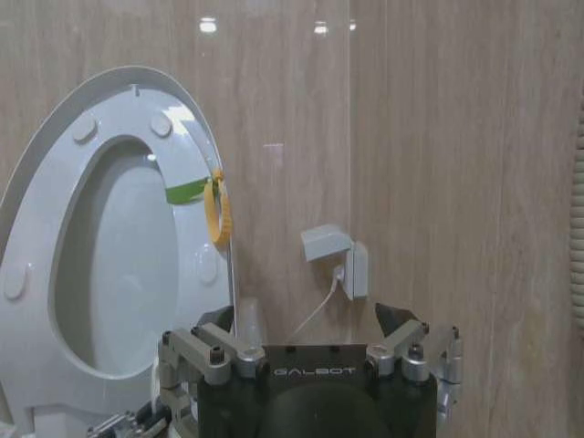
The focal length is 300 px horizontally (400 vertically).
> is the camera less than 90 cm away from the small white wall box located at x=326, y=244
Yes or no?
Yes.
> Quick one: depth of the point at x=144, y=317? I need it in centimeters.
Roughly 52.2 cm.
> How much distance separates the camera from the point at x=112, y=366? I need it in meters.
Roughly 0.509 m.
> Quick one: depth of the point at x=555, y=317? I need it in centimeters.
Roughly 25.0 cm.
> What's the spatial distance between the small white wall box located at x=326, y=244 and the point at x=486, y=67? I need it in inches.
Roughly 14.9 in.
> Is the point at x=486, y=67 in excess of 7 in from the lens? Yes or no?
Yes.
